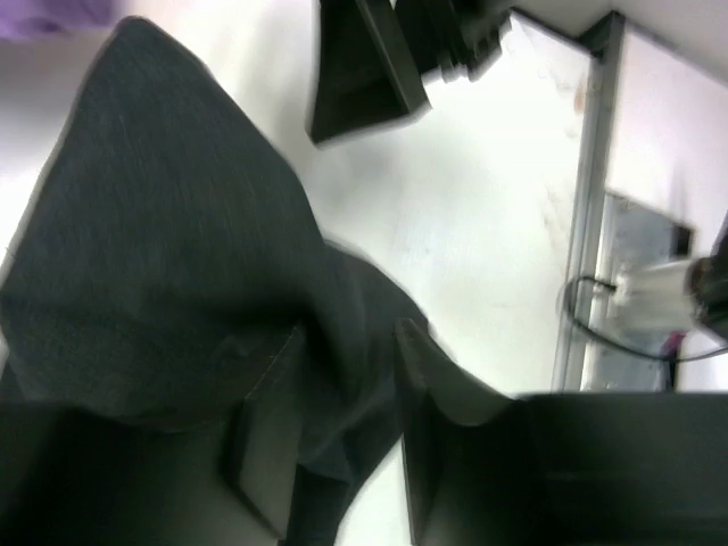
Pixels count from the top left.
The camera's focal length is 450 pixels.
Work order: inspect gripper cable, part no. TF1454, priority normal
**Question:** nearer the camera? the metal rail near <580, 228> or the spot near <172, 262>
**Answer:** spot near <172, 262>

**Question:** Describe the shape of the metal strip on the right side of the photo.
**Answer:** Long, narrow and straight

**Question:** Which is farther away in this picture, pixel <143, 344> or pixel <23, 510>?
**Answer:** pixel <143, 344>

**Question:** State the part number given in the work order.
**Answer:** The part number in the work order is TF1454.

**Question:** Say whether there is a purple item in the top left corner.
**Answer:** Yes, there is.

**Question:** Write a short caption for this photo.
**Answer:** Dark fabric on a white surface

